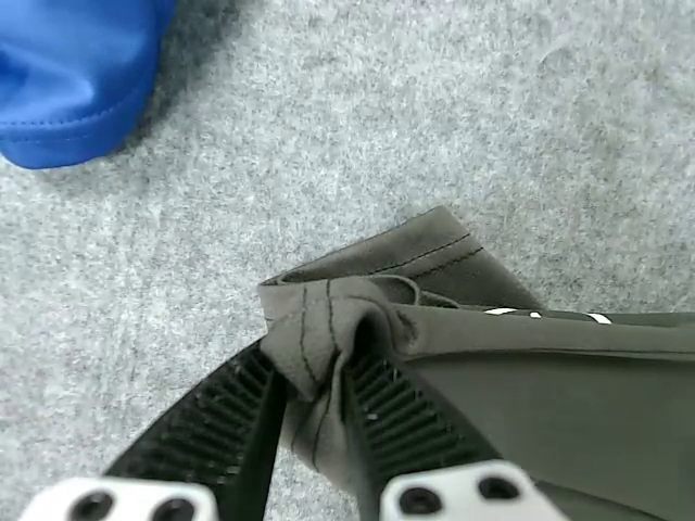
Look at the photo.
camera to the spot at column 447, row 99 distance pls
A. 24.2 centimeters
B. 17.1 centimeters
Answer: B
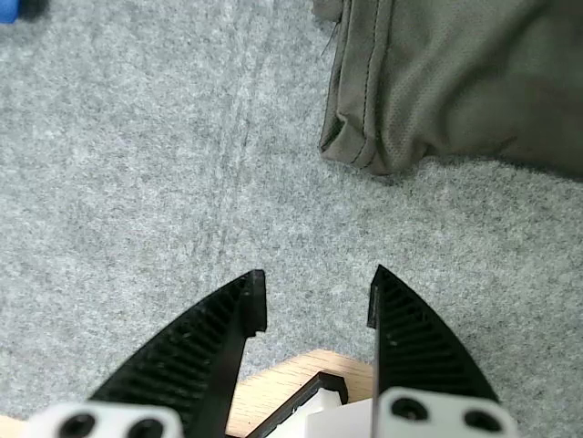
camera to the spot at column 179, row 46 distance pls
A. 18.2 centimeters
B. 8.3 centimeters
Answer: A
